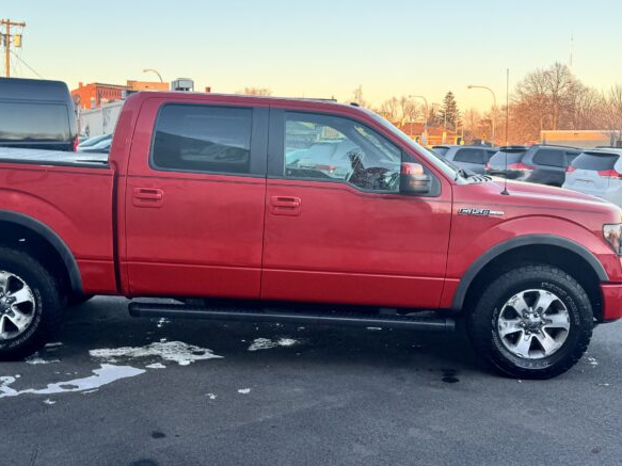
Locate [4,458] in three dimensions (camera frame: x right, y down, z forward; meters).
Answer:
(-1.54, 1.14, 3.35)

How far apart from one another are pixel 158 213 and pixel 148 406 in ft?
4.39

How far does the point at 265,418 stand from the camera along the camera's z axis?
4033 millimetres

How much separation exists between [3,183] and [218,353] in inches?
79.0

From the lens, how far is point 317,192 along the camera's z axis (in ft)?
15.6

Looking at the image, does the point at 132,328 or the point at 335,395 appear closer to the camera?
the point at 335,395

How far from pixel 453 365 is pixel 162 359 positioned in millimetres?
2182

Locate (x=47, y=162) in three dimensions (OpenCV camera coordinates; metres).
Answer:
(-1.85, -0.49, 4.66)

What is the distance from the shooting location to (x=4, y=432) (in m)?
3.63

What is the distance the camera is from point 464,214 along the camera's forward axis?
4.82 metres

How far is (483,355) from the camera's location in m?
4.99

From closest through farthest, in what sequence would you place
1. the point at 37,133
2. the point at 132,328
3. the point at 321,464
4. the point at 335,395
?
1. the point at 321,464
2. the point at 335,395
3. the point at 132,328
4. the point at 37,133

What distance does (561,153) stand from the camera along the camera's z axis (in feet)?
62.6

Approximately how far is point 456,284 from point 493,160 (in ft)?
48.3

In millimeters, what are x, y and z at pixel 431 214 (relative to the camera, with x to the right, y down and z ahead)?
(822, -126, 4795)

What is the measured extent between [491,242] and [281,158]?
5.12ft

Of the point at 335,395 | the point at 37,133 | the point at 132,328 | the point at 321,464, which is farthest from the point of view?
the point at 37,133

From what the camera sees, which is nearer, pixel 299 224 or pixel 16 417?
pixel 16 417

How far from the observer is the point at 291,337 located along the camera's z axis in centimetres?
578

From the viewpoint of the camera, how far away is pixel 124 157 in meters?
4.74

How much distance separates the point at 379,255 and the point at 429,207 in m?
0.47

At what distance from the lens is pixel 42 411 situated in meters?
3.94

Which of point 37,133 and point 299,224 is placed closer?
point 299,224
